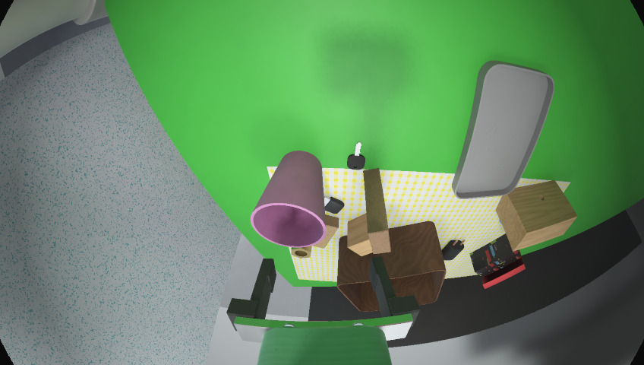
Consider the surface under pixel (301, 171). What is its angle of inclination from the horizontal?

83°

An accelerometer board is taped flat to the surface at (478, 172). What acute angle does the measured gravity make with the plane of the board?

90°

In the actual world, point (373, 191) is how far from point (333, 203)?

8.2cm

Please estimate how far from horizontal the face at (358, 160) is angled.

0°

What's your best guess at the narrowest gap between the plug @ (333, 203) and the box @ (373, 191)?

3.9cm

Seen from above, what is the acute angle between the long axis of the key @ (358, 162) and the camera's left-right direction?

88°

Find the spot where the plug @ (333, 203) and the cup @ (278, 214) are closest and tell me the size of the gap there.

2.9cm

